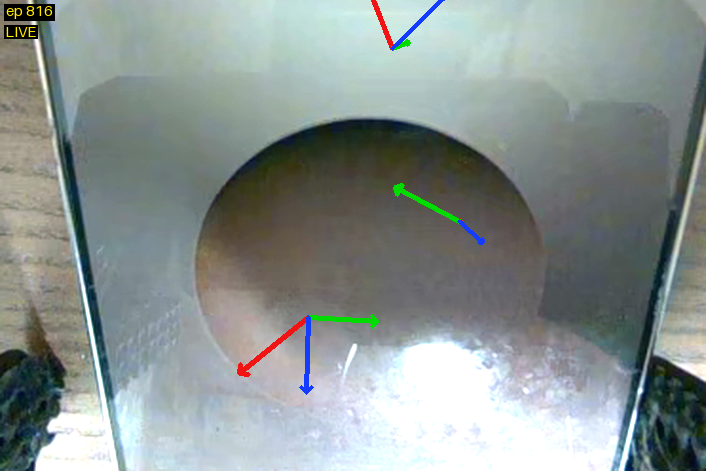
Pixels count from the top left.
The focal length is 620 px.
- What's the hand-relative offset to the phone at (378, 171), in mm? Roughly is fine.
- Right 7 millimeters, up 36 millimeters, forward 4 millimeters.
